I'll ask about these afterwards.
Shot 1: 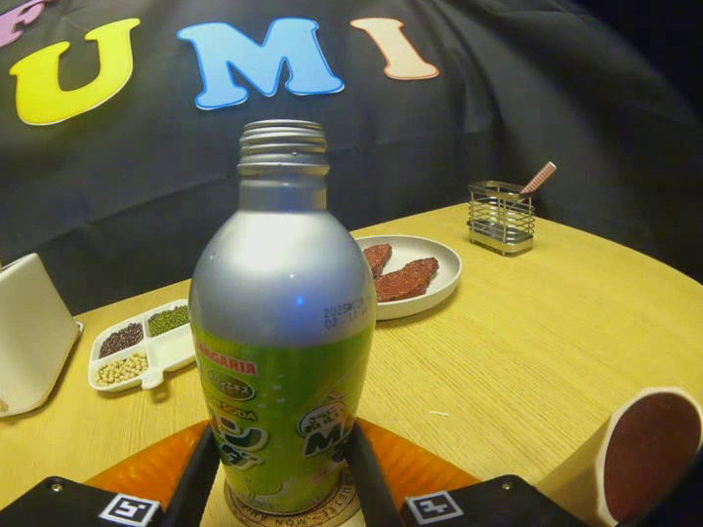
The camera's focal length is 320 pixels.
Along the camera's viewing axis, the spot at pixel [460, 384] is 216 mm out.
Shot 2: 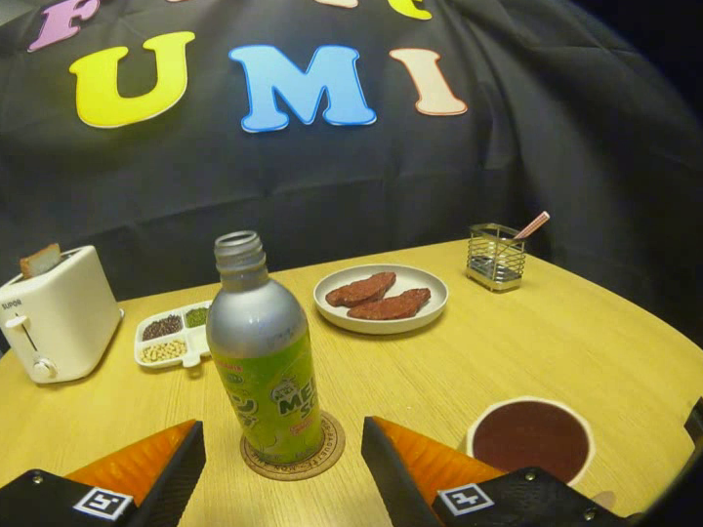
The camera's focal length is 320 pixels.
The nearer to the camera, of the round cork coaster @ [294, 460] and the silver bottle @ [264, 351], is the silver bottle.
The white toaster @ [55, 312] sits 247 mm from the camera.
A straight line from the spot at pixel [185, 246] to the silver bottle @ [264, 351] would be 578 mm long.
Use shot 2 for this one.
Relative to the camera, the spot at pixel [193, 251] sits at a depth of 635 mm.
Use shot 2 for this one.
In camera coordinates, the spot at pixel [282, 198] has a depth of 695 mm.
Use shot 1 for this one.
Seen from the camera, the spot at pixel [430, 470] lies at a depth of 89 mm.
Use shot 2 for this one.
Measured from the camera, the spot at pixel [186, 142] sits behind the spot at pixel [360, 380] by 274 mm.
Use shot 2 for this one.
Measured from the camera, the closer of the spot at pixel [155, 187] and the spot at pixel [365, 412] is the spot at pixel [365, 412].
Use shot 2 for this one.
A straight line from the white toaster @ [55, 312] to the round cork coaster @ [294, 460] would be 326 mm long.
